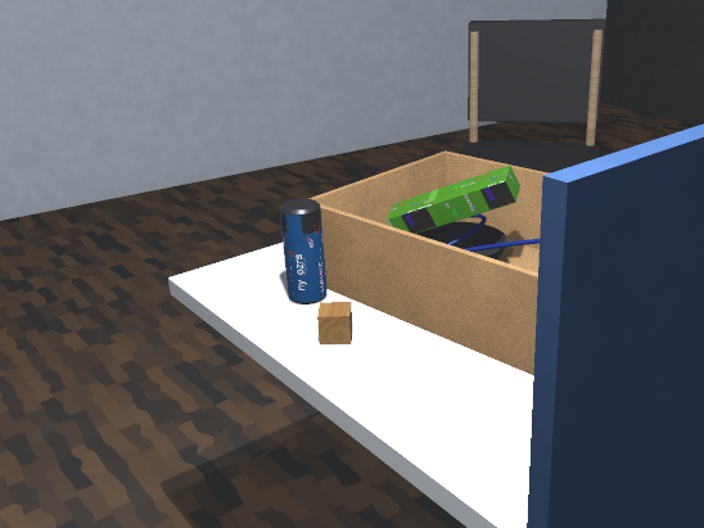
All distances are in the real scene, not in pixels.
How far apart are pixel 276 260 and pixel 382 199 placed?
0.18 m

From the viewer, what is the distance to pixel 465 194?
1.08 meters

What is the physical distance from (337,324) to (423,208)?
0.24 m

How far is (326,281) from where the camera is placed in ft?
3.63

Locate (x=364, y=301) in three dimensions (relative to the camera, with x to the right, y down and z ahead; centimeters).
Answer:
(1.6, 4.9, 105.9)

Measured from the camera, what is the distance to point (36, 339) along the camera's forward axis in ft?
8.41

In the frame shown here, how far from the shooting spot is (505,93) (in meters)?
2.61

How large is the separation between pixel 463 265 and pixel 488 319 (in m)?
0.07

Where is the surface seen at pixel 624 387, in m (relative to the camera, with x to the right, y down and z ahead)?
(0.207, 0.094, 0.604)

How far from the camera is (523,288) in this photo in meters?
0.85

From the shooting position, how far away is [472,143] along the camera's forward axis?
269.2 cm

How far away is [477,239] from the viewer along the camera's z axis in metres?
1.17

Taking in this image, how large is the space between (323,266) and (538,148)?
170.3cm

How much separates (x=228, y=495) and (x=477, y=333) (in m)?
1.09

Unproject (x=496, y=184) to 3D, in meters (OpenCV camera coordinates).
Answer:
(0.191, -0.105, 1.053)

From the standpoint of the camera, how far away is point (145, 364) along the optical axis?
7.812 feet

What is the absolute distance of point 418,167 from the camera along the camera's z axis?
1226 mm
